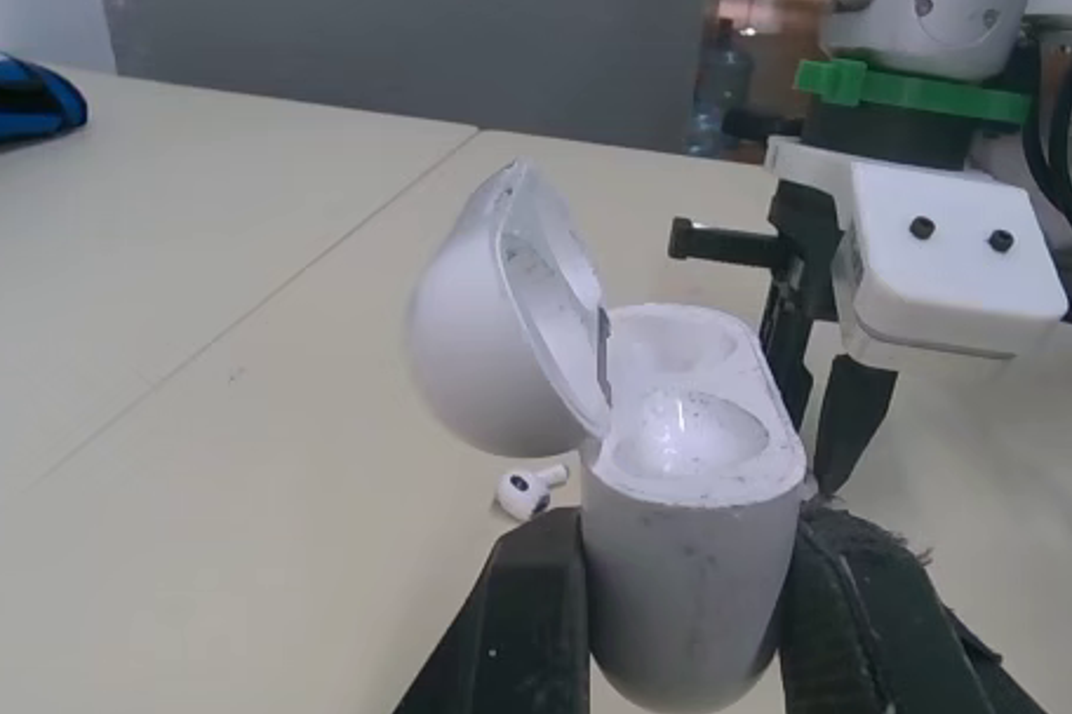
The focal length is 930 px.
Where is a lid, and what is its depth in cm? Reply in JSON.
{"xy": [504, 308], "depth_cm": 7.6}
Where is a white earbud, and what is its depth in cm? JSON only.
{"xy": [520, 489], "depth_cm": 29.7}
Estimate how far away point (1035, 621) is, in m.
0.283
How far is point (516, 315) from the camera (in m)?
0.077
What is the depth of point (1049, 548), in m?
0.314
